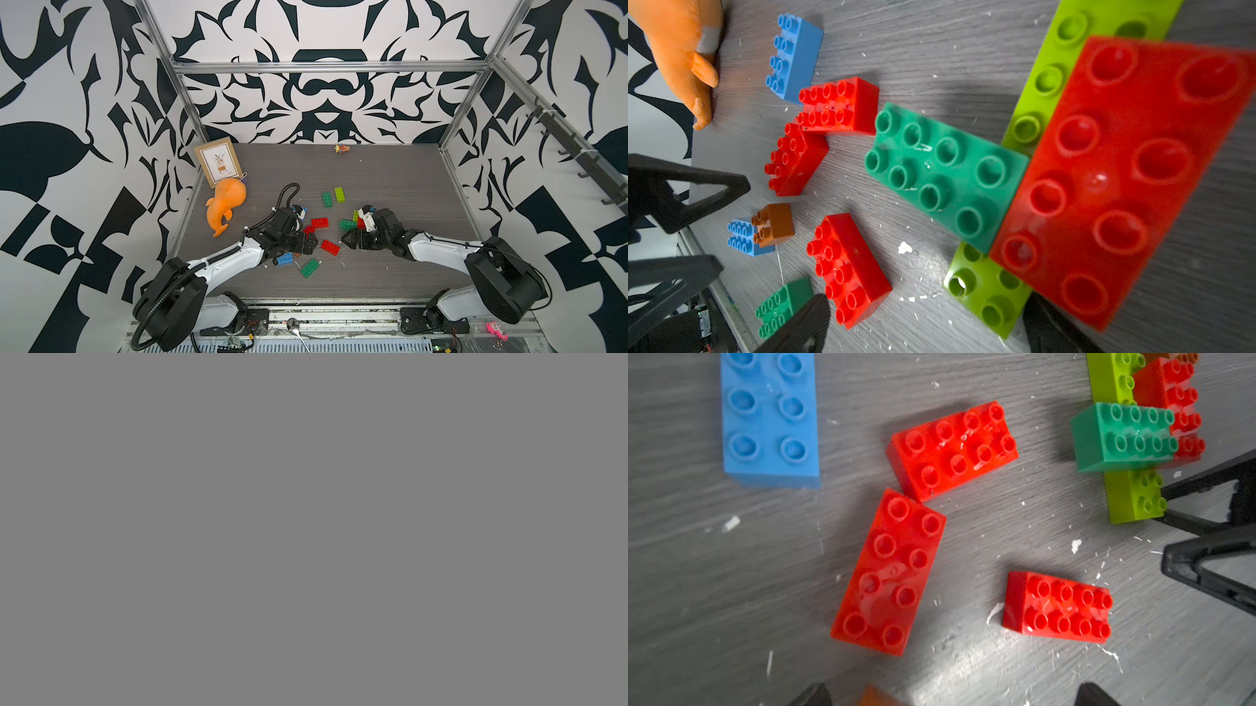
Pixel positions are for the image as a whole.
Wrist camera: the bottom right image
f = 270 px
- What three-part shift, in the hand's frame, reaches the dark green oblong brick at (1124, 436)?
- Right by 0.105 metres, up by 0.071 metres and forward by 0.108 metres
- In this picture, the red oblong brick at (1174, 399) is left of the gripper or right?
- Right
- Homework: in the wrist camera image, how far above or below the gripper axis is the red oblong brick at (1174, 399)?
- Up by 0.089 metres
- How far is the red oblong brick at (1174, 399) in front of your fingers, counting only the gripper's forward direction?
- 0.140 metres
